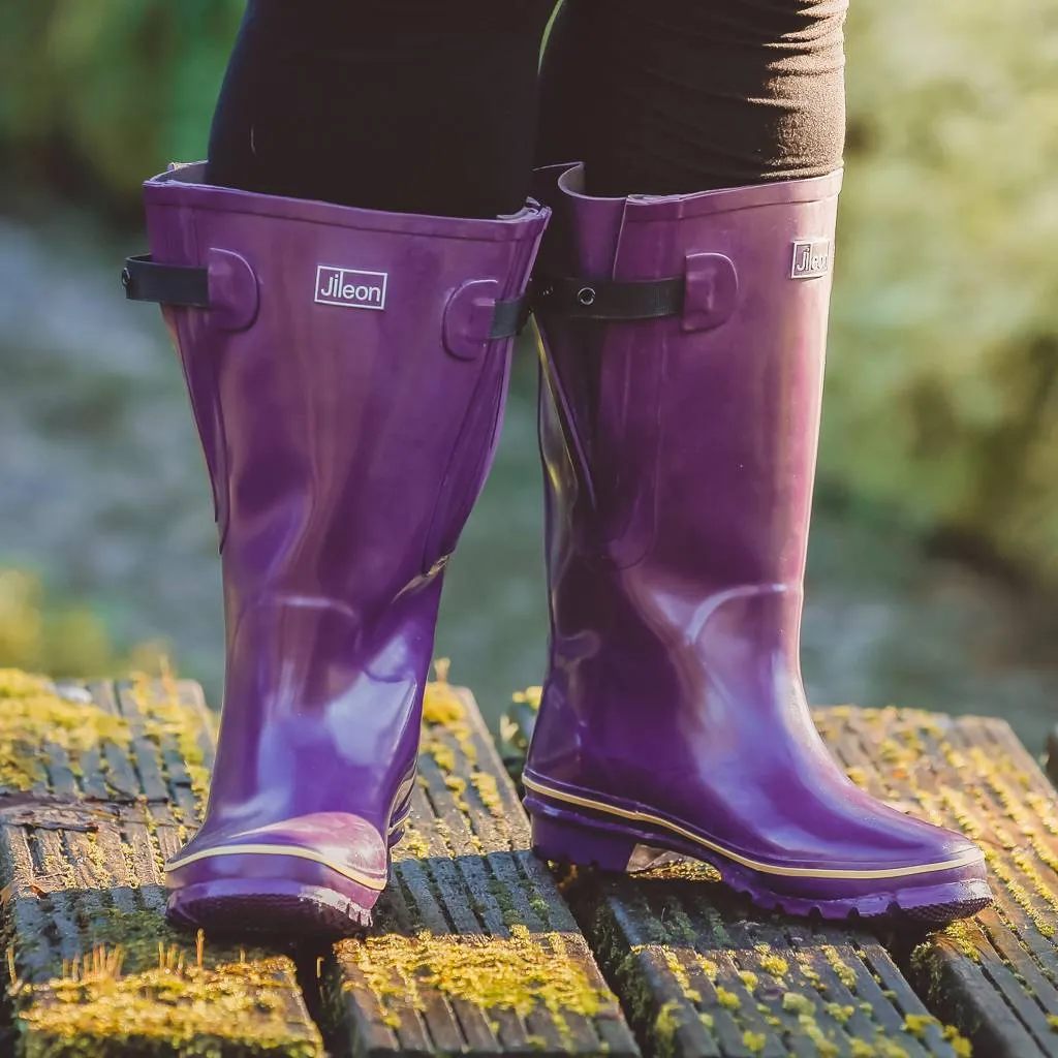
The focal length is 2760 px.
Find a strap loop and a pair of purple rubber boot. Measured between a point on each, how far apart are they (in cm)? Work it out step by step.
Strap loop: at (611, 299), depth ≈ 134.1 cm
Pair of purple rubber boot: at (631, 533), depth ≈ 138.4 cm
Difference across the image ≈ 11.5 cm
Depth difference = 138.4 - 134.1 = 4.3 cm
Straight-line distance = √(difference across the image² + depth difference²) = √(11.5² + 4.3²) = 12.3 cm
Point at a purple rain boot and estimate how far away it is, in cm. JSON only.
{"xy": [323, 515], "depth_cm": 131.4}
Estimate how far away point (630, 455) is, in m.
1.368
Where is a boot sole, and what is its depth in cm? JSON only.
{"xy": [751, 882], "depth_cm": 136.2}
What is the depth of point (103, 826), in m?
1.428
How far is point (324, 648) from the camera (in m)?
1.326
